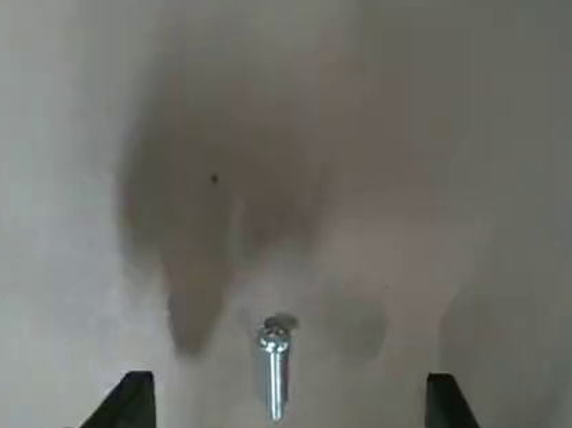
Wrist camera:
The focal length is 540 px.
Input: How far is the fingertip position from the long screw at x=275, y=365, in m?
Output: 0.008 meters
